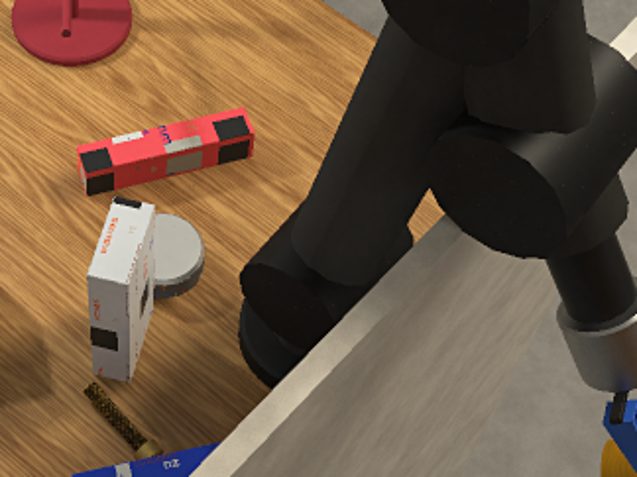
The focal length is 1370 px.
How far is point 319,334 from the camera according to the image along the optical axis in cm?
120.7

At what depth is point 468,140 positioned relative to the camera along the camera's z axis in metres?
0.915

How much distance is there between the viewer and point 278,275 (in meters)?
1.179

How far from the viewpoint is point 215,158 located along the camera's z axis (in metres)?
1.441

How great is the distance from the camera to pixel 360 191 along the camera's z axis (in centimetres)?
104.8

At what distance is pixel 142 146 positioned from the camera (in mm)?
1403

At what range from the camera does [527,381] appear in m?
2.266

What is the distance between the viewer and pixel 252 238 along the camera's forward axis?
141.0 centimetres

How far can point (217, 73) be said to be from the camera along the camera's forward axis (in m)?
1.522
